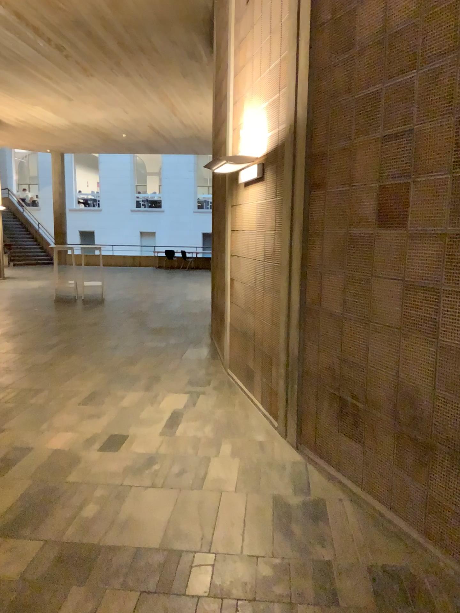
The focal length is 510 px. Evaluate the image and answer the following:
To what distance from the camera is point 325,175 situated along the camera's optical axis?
10.6 feet

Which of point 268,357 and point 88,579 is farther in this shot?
point 268,357

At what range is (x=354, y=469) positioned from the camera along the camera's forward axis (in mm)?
3041

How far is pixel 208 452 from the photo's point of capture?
142 inches

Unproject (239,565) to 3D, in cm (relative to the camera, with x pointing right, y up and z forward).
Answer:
(4, -122, 240)

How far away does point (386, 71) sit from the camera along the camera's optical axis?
2656 millimetres

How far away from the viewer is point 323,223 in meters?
3.27

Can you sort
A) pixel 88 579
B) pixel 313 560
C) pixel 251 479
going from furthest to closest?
1. pixel 251 479
2. pixel 313 560
3. pixel 88 579

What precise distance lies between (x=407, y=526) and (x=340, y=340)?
1082mm

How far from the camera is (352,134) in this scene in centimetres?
294

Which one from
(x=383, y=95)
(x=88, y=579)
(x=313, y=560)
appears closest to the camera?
(x=88, y=579)

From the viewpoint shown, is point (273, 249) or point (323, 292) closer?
point (323, 292)

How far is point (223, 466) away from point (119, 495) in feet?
2.37

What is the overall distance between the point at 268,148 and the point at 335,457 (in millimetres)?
2334

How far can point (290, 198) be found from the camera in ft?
12.2

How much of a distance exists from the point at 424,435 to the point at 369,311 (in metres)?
0.73

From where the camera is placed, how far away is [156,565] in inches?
94.1

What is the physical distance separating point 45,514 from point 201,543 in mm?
886

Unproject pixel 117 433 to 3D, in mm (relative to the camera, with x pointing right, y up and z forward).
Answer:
(-860, -976, 3877)

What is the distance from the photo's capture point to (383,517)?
276 centimetres

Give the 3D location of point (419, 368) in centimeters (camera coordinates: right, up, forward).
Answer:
(92, -31, 251)

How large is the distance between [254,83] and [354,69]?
1.30m

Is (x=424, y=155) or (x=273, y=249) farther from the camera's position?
(x=273, y=249)
